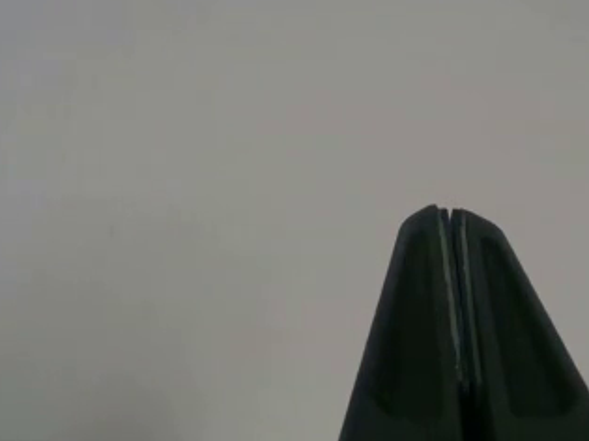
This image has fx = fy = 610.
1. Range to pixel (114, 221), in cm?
Roughly 36.5 cm
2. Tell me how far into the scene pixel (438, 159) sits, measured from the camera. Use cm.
Roughly 35.6 cm
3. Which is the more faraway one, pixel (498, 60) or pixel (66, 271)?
Pixel (498, 60)
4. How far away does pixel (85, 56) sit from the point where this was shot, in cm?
Roughly 46.9 cm
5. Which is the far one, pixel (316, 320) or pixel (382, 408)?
Pixel (316, 320)
